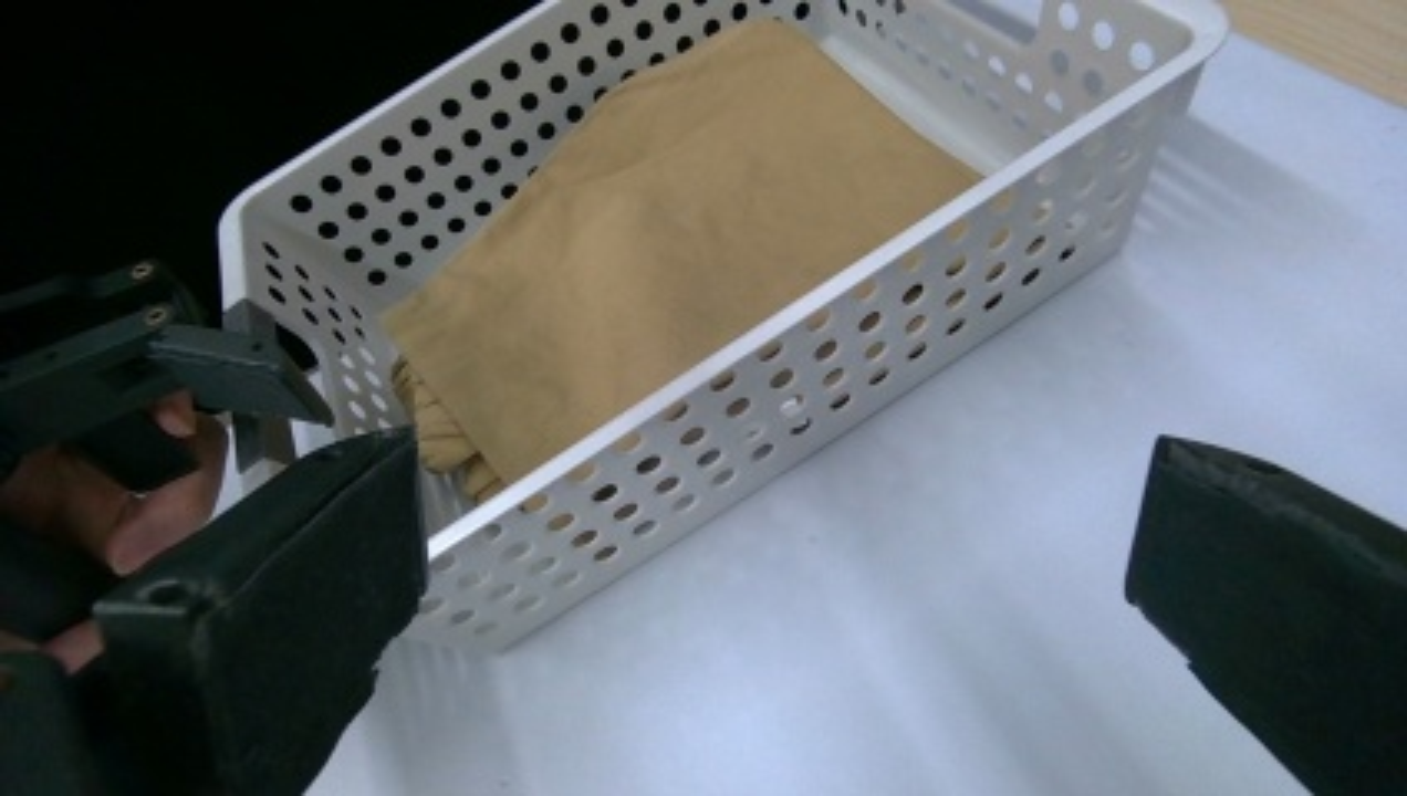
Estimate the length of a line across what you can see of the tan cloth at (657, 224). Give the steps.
Physical size ~ 21.4 cm
Opposite edges: (415, 382), (863, 91)
Size in pixels = sqrt((863 - 415)**2 + (382 - 91)**2) = 534 px
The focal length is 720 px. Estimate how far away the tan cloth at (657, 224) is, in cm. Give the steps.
Distance = focal length * physical size / size in pixels = 720 * 21.4 / 534 = 28.9 cm
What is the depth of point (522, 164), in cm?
33.6
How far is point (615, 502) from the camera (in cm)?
20.9
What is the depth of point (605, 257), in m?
0.288
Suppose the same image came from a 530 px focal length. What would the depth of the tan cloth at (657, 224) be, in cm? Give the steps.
Distance = focal length * physical size / size in pixels = 530 * 21.4 / 534 = 21.2 cm
